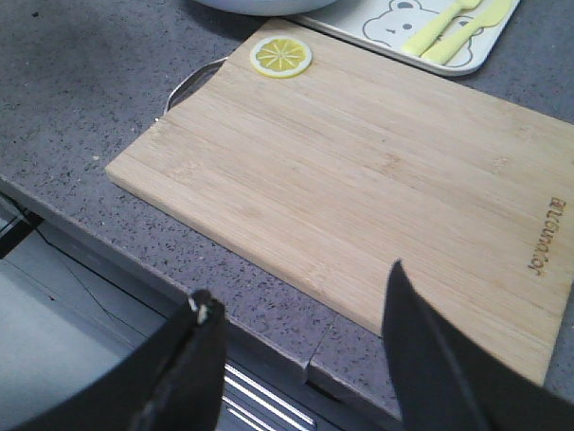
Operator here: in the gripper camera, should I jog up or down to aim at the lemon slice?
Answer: Up
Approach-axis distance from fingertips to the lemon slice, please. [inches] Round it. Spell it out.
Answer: Fourteen inches
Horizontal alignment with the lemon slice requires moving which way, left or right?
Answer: Left
